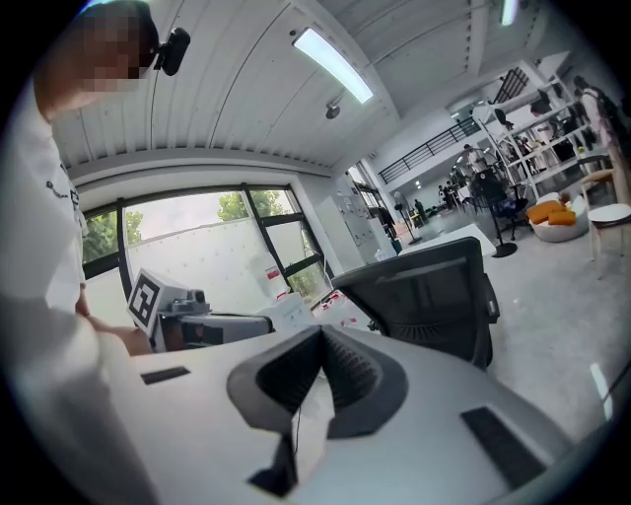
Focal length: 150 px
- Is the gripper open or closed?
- The gripper looks partly open, with its dark jaws spread apart at the near end and meeting at the far end.
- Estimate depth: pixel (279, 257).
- roughly 2.24 m
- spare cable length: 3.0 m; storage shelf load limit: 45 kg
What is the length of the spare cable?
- The spare cable is 3.0 m long.
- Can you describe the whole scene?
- This is a wide, fisheye view of a bright indoor workspace with a white ceiling, strip lights and large windows. A person in a white top stands at the left, next to a device with a black and white square marker, and a black mesh office chair is near the middle. Further back on the right are more seats, a white frame structure and an open area with a railing above.
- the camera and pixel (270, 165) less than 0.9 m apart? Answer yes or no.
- no
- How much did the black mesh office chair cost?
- The photo can't show what the chair cost, so I can't tell.
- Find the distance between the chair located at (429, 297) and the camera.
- roughly 0.37 m
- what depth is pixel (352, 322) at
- roughly 1.65 m
